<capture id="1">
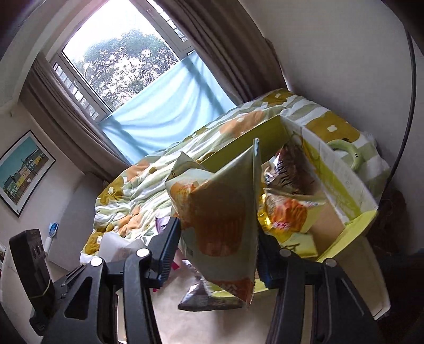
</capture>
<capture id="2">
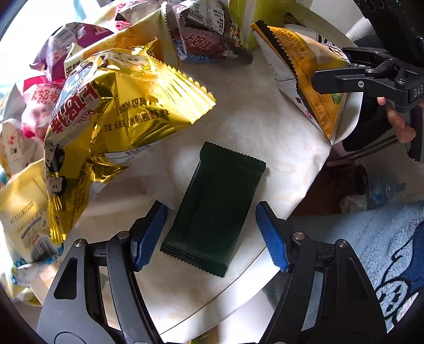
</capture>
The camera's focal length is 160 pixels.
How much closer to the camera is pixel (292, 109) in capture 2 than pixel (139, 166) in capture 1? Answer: 112.9 cm
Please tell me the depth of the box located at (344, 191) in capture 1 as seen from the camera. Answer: 17.7 cm
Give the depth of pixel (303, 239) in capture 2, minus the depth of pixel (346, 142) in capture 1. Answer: -37.9 cm
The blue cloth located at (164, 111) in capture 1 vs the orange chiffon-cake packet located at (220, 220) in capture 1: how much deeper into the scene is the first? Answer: 123.5 cm
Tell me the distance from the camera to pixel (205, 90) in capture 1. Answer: 127.3 cm
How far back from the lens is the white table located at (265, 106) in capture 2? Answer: 12.5 cm
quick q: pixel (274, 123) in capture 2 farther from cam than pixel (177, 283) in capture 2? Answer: yes
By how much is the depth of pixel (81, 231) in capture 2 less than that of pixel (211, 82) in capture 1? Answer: 114.1 cm
